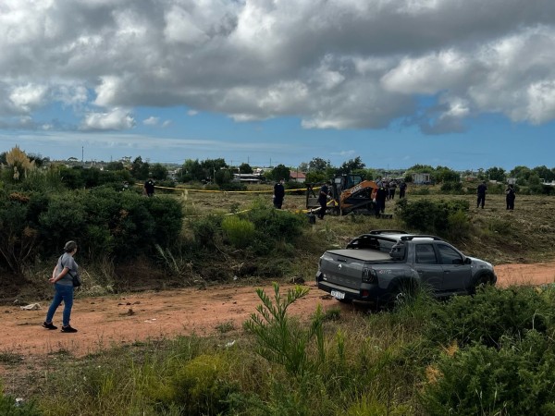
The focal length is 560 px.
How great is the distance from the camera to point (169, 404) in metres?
5.96

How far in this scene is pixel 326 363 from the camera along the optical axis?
6.46 meters

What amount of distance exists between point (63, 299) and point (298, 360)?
6.11 metres

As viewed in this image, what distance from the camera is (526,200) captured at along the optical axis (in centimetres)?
5016

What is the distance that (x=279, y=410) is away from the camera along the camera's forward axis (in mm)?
4949

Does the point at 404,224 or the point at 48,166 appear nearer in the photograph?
the point at 48,166

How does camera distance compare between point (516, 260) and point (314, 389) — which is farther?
point (516, 260)

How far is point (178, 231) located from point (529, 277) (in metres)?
11.2

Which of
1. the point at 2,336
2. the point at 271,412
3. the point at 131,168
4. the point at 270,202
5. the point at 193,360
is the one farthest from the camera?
the point at 131,168

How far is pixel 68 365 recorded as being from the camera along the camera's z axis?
7574 millimetres

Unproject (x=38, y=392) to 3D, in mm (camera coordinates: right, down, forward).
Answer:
(-2809, 2168, 6590)

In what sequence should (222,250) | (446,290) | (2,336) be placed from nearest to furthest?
(2,336), (446,290), (222,250)

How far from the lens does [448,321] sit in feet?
25.7

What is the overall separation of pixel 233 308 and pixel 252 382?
21.2 ft

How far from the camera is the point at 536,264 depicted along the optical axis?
22562mm

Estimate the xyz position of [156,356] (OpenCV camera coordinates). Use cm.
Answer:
(-157, 193, 730)

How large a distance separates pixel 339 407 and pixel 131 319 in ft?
22.9

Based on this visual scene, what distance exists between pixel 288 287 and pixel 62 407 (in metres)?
10.8

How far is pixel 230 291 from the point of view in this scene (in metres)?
15.6

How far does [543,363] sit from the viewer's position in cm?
591

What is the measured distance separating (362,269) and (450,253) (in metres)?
2.54

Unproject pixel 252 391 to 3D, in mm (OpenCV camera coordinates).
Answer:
(-286, 2064, 6305)
